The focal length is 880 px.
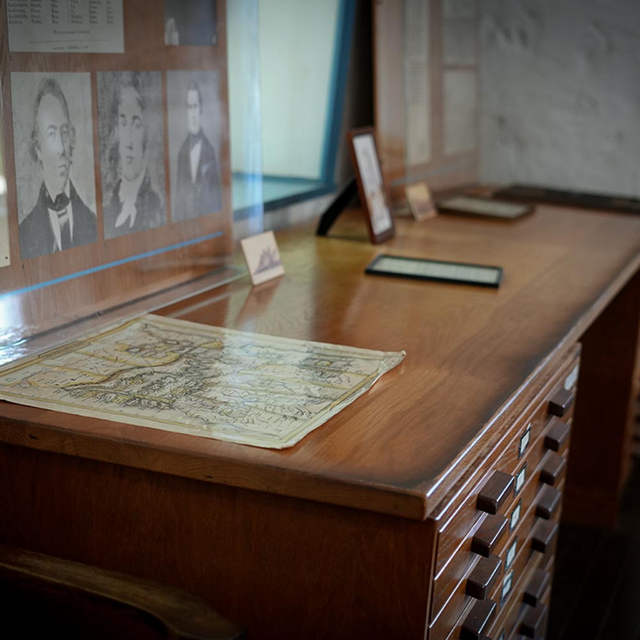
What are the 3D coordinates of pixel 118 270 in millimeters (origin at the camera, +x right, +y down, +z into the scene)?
(-382, -94, 1665)

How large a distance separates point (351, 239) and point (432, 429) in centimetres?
136

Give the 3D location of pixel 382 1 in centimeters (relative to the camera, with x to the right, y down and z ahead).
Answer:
(20, -102, 283)

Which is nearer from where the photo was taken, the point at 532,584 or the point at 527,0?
the point at 532,584

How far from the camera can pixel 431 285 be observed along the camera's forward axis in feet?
6.70

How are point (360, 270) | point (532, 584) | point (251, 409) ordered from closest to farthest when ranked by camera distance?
point (251, 409), point (532, 584), point (360, 270)

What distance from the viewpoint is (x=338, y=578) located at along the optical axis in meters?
1.12

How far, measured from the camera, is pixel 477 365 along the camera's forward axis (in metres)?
1.49

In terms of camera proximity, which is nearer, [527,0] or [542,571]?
[542,571]

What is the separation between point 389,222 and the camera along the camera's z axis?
256cm

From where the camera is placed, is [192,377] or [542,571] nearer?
[192,377]

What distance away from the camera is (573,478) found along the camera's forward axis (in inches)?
121

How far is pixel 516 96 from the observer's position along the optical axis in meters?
3.93

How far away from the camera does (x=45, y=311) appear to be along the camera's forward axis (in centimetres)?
150

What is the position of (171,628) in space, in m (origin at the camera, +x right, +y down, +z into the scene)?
(-0.17, 0.36, 1.02)

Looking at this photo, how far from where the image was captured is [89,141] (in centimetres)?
155

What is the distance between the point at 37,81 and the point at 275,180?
1.25 m

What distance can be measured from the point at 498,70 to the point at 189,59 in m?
2.47

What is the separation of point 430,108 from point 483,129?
87 centimetres

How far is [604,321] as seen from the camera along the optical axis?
2.92 meters

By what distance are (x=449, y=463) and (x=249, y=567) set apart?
31 cm

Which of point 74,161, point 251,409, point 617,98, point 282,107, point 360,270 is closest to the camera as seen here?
point 251,409

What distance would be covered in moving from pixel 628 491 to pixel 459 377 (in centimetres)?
217
